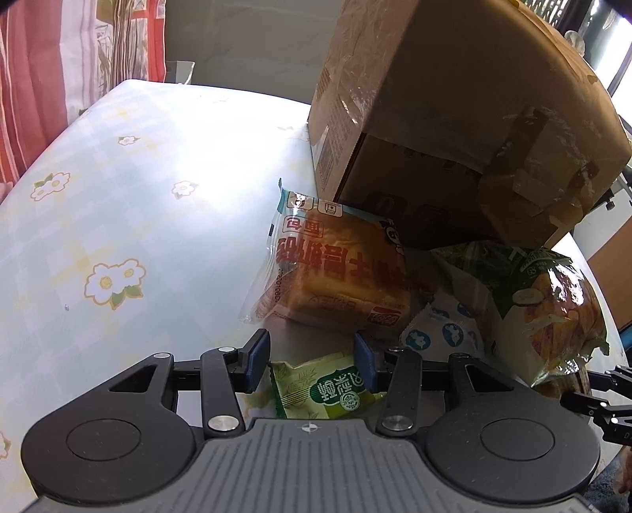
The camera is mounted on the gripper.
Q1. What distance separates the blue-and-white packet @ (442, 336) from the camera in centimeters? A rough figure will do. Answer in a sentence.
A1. It's about 17 cm away.

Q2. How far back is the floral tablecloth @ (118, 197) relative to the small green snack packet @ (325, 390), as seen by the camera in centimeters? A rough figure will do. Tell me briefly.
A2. Roughly 6 cm.

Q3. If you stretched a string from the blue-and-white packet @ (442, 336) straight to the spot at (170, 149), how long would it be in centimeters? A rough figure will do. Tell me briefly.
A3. Around 29 cm, point to point.

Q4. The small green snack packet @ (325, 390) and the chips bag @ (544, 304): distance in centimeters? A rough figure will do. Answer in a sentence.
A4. My estimate is 15 cm.

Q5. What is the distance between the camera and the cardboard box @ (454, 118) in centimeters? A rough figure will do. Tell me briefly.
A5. Estimated at 15 cm.

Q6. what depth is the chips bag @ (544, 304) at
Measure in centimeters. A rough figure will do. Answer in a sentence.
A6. It's roughly 15 cm from the lens.

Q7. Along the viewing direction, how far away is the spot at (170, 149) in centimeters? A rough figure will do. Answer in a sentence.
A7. The camera is 26 cm from the spot at (170, 149).

